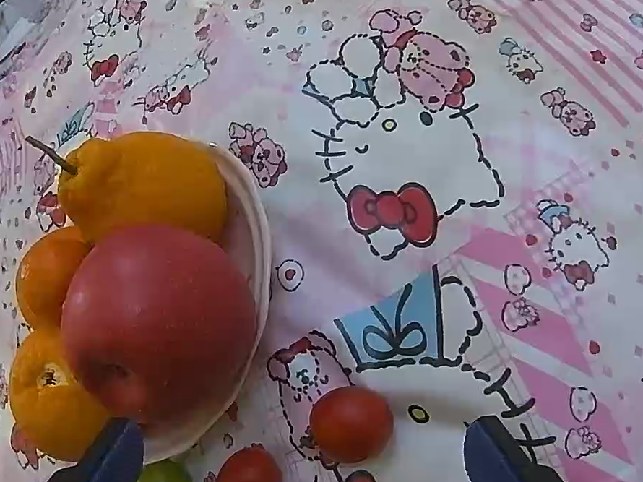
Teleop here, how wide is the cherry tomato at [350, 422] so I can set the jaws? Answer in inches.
1.3 in
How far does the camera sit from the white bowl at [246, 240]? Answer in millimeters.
227 mm
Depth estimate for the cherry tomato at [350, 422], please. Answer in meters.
0.173 m
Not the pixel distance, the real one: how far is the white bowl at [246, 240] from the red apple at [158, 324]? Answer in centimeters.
8.8 cm
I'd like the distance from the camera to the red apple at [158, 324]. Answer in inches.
6.0 in
